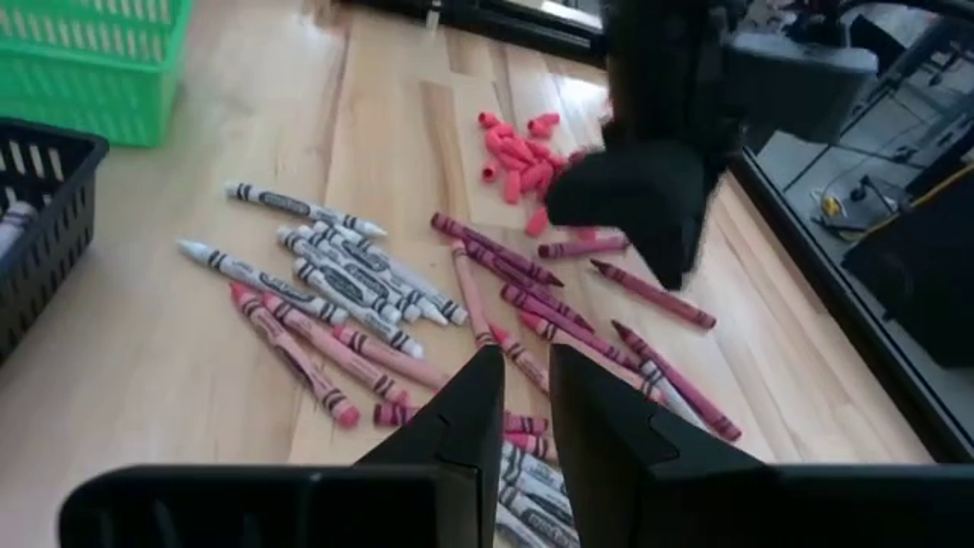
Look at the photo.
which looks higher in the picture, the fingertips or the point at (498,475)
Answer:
The fingertips
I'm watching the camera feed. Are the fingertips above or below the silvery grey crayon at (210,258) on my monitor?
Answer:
Below
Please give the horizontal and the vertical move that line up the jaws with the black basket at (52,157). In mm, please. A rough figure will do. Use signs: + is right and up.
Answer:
-192, +31
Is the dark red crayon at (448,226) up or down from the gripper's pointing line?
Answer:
down
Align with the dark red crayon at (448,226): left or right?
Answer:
left
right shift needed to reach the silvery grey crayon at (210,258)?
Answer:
No
